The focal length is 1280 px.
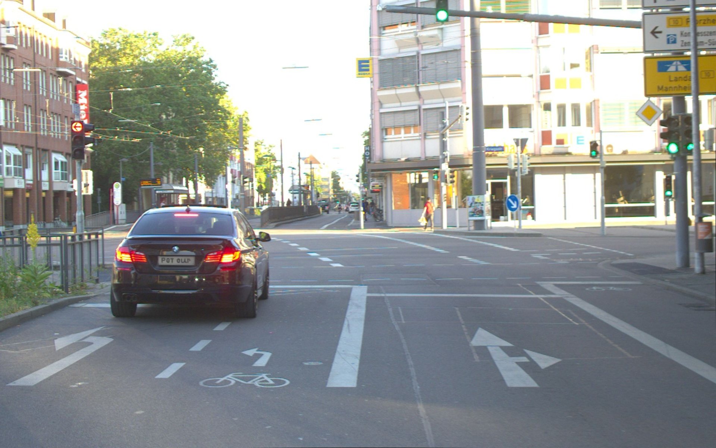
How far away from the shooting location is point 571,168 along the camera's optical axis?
70.3 m

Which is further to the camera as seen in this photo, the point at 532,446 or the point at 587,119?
the point at 587,119

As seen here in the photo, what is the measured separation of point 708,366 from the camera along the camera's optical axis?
41.1ft

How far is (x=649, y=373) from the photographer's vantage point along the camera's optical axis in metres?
12.0

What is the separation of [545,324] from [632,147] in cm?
5554

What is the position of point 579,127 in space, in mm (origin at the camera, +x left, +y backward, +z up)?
(-12231, -69693, 4986)

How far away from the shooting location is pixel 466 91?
6988cm

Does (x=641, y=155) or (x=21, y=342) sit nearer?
(x=21, y=342)

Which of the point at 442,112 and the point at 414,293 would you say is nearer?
the point at 414,293

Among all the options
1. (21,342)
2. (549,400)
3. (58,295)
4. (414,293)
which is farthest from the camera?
(414,293)

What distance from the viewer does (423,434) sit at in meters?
8.80

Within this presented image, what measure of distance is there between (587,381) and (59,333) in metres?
6.60

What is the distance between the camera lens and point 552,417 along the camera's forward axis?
956 centimetres

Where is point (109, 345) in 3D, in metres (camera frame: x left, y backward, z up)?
(2.69, -13.94, -1.37)

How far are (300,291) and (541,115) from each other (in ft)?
165

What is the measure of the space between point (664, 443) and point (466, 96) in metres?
62.2

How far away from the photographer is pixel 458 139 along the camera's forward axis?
66758mm

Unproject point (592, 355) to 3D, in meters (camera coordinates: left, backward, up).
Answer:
(-2.49, -13.43, -1.42)

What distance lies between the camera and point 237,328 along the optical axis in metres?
15.6

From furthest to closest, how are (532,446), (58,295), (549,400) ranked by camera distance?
(58,295) → (549,400) → (532,446)

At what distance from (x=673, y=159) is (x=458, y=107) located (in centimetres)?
1249

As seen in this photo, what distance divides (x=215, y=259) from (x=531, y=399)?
641 cm

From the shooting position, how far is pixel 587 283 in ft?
77.4
